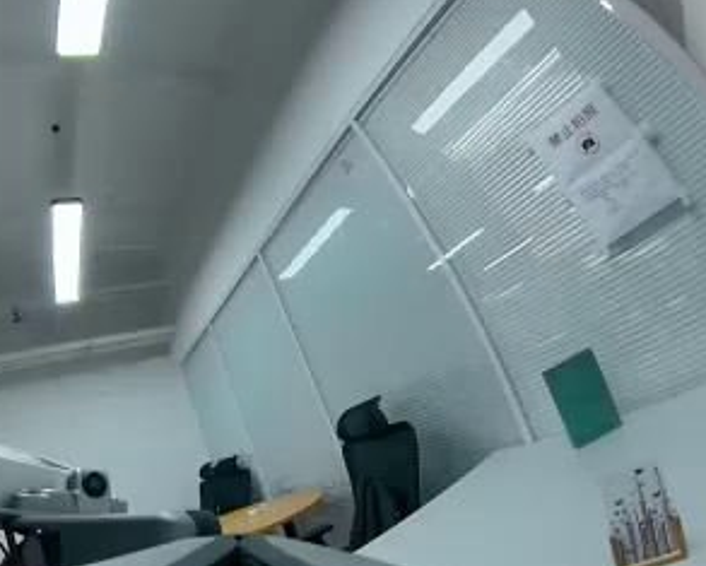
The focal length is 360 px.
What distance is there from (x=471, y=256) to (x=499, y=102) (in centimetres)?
59.6

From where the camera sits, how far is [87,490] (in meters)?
0.165

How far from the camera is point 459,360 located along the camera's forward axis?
1.571 metres

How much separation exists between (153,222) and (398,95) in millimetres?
2670

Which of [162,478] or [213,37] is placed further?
[162,478]

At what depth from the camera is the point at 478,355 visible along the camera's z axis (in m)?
1.512

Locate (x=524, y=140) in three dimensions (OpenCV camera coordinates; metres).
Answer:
(0.628, -0.521, 1.336)

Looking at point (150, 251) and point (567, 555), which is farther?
point (150, 251)

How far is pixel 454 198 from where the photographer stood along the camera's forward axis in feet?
5.093

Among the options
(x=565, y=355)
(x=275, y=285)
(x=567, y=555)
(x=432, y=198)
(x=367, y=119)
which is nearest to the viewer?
(x=567, y=555)

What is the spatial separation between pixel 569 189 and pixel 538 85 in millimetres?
383

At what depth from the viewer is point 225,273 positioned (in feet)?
9.286

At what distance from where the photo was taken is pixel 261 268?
250.4 centimetres

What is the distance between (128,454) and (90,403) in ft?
2.322

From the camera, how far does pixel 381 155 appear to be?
1.775 m

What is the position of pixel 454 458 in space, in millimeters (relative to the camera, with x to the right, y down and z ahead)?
(499, 781, 1581)

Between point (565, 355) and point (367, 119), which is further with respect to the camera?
point (367, 119)

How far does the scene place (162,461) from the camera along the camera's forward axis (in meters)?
3.148

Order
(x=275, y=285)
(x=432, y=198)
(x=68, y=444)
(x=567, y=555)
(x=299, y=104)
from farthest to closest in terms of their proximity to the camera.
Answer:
(x=68, y=444), (x=275, y=285), (x=299, y=104), (x=432, y=198), (x=567, y=555)

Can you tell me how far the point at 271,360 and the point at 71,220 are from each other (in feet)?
5.513

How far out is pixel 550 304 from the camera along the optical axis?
1.316 metres

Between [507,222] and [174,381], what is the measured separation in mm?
3690

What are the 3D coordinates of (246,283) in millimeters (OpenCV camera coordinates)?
(-782, -15, 2664)
